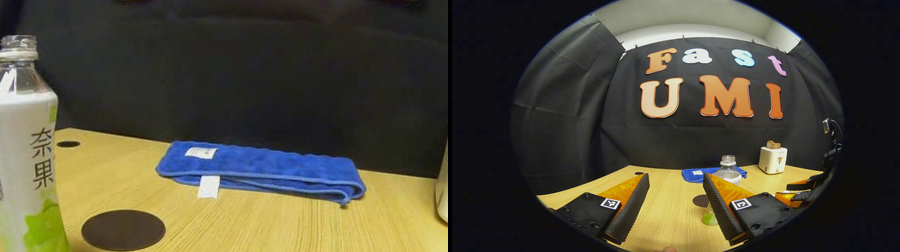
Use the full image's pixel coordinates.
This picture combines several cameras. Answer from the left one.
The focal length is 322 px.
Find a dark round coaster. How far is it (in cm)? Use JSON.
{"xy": [123, 230], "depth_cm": 32.9}
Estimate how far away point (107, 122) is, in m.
0.799
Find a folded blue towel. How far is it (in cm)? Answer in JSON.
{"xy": [261, 171], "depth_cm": 53.5}
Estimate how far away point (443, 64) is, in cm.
54.3
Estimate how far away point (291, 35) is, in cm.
61.5
